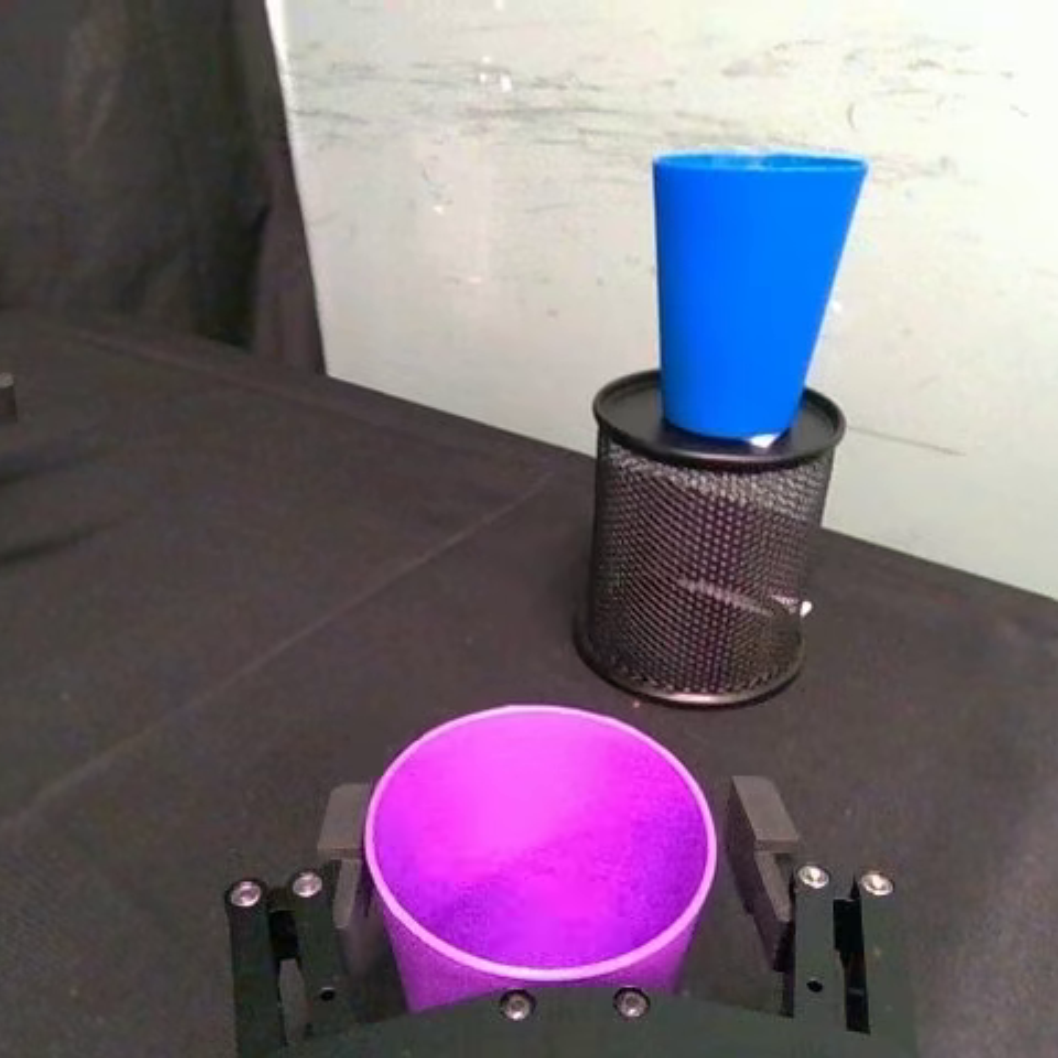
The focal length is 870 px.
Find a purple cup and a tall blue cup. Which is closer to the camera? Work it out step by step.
Purple cup: pixel (541, 838), depth: about 19.8 cm
Tall blue cup: pixel (750, 225), depth: about 24.4 cm
Comparison: 19.8 < 24.4
Closer: purple cup
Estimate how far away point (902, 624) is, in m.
0.356
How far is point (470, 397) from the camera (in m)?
0.944
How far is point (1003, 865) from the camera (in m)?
0.249
